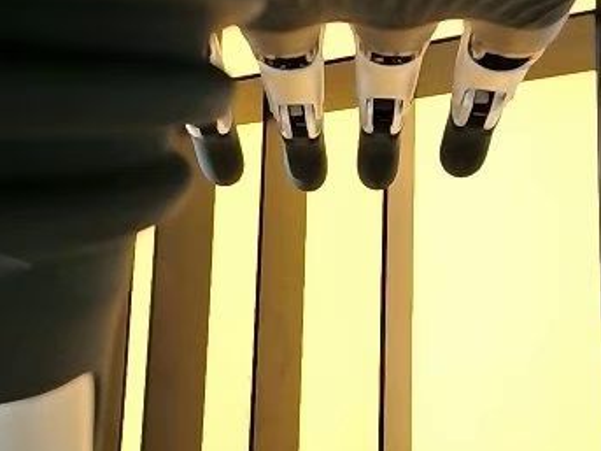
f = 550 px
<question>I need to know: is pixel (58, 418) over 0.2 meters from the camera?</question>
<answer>no</answer>
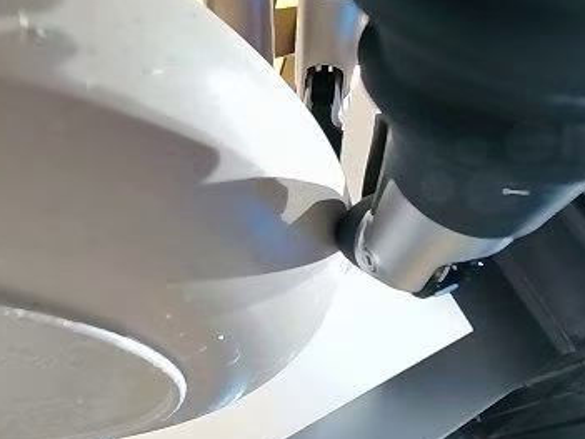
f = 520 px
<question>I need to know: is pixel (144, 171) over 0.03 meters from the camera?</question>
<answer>yes</answer>
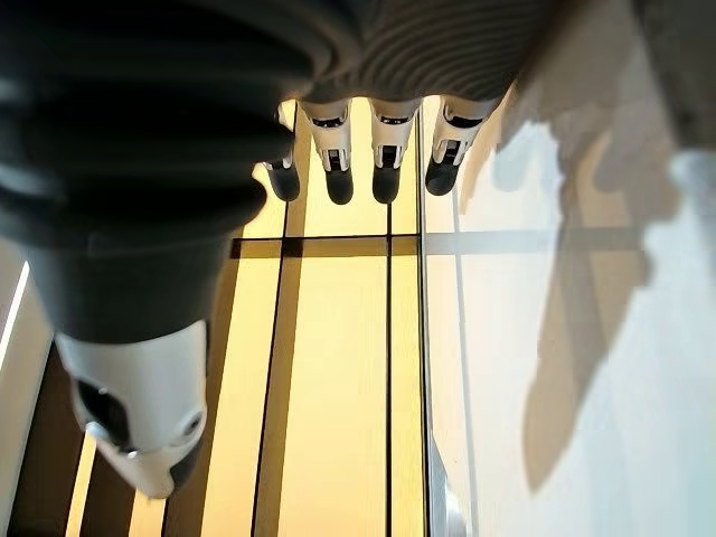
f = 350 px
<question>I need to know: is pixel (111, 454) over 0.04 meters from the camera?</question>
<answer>yes</answer>
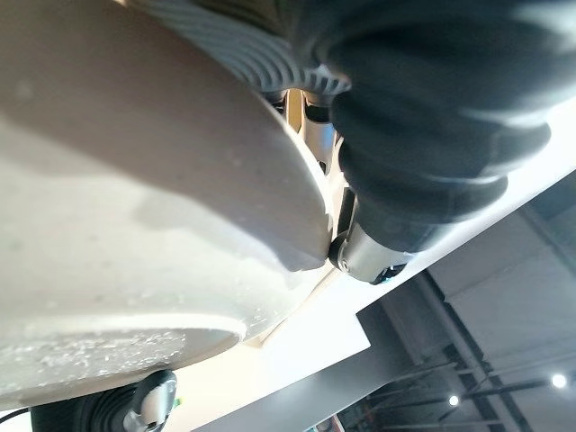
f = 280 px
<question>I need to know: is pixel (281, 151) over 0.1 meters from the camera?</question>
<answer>no</answer>
